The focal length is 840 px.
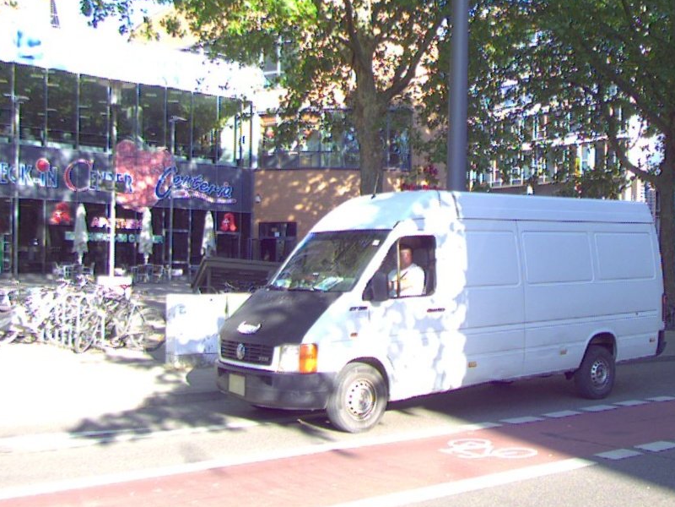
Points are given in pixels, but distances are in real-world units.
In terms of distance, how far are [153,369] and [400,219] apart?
15.1ft

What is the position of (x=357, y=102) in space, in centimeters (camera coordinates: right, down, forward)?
(46, -325, 1886)

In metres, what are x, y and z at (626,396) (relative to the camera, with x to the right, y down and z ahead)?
(3.69, 1.75, 10.45)

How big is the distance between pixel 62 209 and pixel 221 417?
34402 millimetres

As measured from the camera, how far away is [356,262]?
392 inches

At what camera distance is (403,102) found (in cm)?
1815

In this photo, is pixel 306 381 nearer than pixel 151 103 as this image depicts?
Yes

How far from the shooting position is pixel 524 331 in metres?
9.80

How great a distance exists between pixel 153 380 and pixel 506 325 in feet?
14.6

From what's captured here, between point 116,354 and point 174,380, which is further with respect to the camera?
point 116,354

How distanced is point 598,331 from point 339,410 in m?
4.61

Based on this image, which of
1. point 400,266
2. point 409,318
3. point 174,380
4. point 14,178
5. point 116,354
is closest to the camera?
point 409,318

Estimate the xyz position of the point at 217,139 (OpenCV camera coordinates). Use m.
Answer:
(-6.45, -5.88, 45.70)

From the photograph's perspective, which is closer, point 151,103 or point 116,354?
point 116,354

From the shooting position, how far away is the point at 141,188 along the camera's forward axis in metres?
43.3

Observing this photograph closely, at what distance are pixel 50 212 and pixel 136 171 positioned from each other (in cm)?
474

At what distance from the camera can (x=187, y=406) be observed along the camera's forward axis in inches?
379

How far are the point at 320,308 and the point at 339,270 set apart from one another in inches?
77.6

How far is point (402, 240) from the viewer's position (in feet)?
32.3

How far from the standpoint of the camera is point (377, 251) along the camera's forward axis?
8.61 m

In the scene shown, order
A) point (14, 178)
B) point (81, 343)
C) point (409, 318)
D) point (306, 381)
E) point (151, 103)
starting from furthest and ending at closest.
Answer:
point (151, 103) > point (14, 178) > point (81, 343) > point (409, 318) > point (306, 381)

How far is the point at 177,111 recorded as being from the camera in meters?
51.4

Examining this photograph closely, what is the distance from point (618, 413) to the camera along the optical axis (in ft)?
30.5
